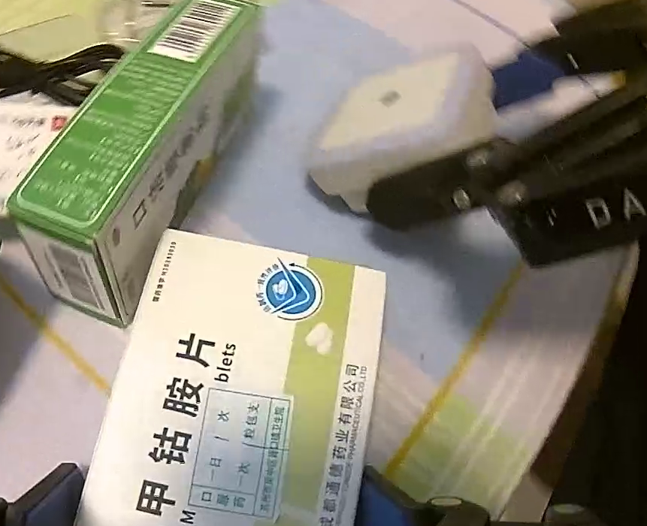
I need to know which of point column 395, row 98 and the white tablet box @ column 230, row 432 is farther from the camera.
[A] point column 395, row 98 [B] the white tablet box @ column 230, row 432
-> A
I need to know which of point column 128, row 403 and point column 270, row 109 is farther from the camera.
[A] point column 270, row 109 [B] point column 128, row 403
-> A
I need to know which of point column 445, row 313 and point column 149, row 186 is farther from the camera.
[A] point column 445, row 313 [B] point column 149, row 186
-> A
